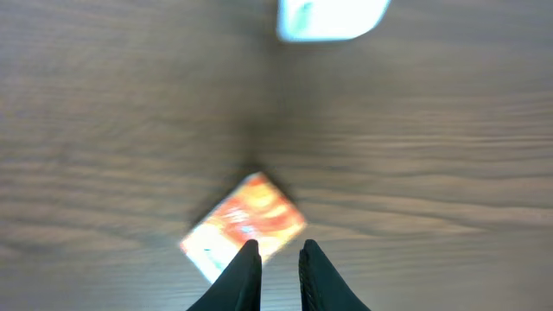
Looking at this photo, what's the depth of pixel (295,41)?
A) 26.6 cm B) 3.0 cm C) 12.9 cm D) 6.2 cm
A) 26.6 cm
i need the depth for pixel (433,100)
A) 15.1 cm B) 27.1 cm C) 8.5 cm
B) 27.1 cm
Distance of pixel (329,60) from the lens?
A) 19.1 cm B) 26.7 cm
B) 26.7 cm
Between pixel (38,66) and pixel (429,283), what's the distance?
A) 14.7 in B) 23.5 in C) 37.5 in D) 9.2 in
A) 14.7 in
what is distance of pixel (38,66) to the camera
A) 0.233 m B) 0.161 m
A) 0.233 m
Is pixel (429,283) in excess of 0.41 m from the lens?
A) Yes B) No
B) No
